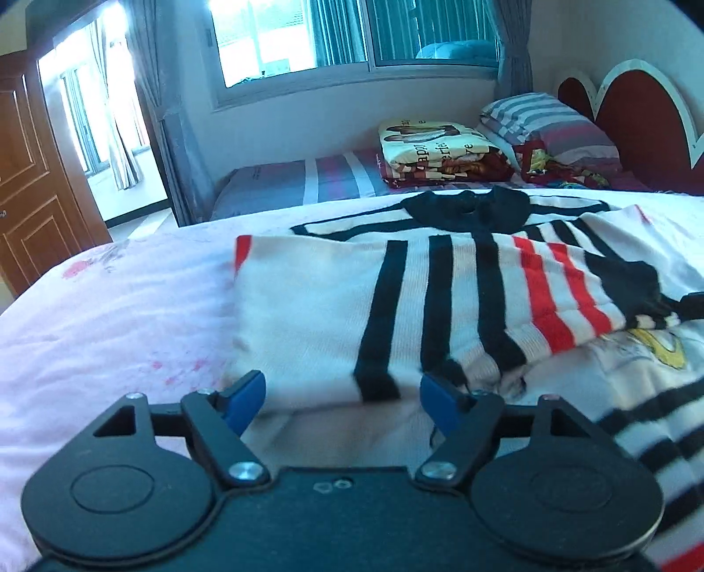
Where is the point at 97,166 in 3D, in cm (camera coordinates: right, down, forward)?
(-279.7, -150.0, 271.5)

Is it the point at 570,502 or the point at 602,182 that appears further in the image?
the point at 602,182

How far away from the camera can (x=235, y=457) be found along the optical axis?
6.5 cm

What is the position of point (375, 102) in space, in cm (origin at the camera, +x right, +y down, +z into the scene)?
(17.2, -103.3, 149.8)

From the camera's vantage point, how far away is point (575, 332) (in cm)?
17.0

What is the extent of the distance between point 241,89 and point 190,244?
1.542 m

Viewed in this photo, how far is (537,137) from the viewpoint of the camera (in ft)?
3.503

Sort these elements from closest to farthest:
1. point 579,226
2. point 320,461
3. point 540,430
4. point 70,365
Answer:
1. point 540,430
2. point 320,461
3. point 70,365
4. point 579,226

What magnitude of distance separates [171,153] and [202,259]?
1.483 metres

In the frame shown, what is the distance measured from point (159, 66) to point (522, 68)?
76.96 inches

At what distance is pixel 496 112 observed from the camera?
1.335 metres

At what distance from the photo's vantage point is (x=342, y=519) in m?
0.048

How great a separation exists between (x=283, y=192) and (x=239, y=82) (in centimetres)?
86.6

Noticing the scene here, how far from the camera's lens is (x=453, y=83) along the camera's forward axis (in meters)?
1.445

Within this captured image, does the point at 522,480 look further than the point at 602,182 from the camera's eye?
No

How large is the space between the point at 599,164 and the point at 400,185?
909 millimetres

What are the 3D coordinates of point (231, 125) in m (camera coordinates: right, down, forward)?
(-0.593, -0.920, 1.497)

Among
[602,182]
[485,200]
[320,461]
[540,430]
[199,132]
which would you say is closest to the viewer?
[540,430]

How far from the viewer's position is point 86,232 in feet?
5.462

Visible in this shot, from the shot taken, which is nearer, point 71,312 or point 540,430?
point 540,430

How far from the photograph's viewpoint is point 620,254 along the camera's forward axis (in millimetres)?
238

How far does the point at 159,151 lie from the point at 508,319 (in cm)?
190.1

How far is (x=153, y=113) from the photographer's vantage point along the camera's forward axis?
4.111 ft
